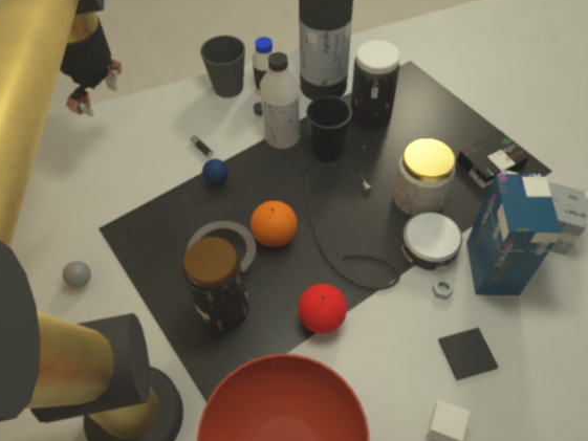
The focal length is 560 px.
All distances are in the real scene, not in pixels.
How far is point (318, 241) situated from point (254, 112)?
0.986 ft

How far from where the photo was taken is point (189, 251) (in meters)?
0.688

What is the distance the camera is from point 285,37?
241.1cm

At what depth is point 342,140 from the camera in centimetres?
91.2

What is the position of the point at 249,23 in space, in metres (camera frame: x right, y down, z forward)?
(-0.193, -0.864, 2.470)

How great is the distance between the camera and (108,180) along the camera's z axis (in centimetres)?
94.2

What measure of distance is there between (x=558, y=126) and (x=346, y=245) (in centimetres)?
44.9

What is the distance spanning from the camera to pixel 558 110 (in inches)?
39.70

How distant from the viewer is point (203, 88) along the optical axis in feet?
3.486

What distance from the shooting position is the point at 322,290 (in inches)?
29.46

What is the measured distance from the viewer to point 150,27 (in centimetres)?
247.1

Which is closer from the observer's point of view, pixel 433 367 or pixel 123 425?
pixel 123 425

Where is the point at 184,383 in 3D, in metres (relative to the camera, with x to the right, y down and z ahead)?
(-0.144, 0.216, 0.743)

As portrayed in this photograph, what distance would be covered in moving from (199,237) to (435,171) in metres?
0.358

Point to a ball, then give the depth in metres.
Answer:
(77,273), 0.800 metres

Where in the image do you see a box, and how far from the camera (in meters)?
(492, 158), 0.911 meters

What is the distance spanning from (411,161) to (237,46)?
407 millimetres
